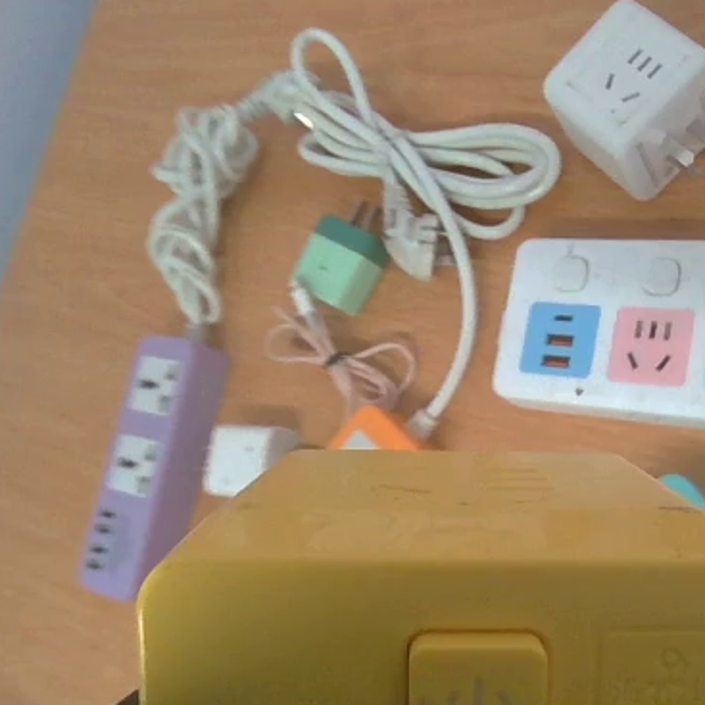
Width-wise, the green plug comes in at 4.5 cm.
